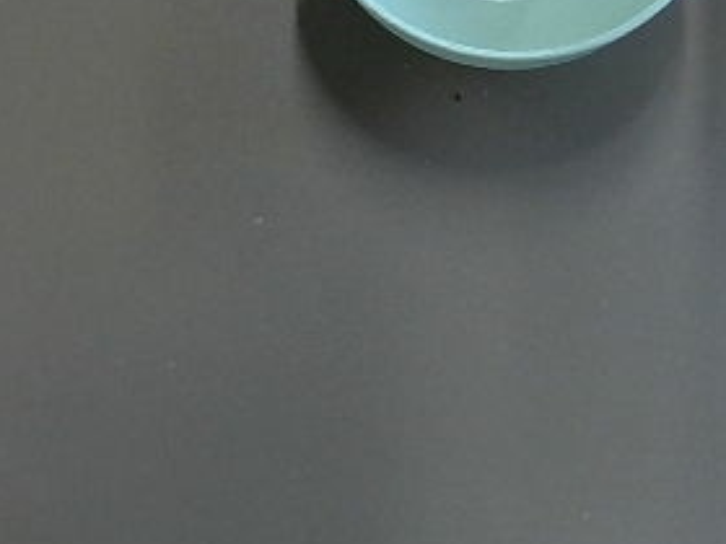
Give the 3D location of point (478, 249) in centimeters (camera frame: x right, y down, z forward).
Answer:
(3.9, -0.8, 40.5)

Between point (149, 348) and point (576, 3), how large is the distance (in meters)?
0.185

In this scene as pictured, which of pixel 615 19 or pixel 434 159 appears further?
pixel 434 159

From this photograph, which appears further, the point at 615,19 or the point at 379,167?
the point at 379,167

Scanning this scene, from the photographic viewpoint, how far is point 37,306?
1.345ft

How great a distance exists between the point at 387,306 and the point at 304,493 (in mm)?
67

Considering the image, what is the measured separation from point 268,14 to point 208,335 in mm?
115

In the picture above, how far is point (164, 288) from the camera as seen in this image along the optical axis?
16.08 inches

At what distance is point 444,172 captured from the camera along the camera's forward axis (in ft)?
1.343

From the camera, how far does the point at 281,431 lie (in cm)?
39.9

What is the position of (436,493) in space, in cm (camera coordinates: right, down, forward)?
(2.4, 7.2, 39.4)

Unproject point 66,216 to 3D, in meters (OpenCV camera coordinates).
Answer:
(-0.101, -0.019, 0.414)

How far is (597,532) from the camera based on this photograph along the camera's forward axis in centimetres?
38.9

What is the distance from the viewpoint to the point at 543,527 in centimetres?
39.0

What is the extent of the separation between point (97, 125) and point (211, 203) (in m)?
0.049

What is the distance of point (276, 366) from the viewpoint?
1.321 ft

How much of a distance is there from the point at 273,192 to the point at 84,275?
7.0 cm

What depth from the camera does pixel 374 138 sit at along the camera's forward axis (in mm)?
412

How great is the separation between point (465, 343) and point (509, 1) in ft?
0.389

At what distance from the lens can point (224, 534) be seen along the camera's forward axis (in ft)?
1.297
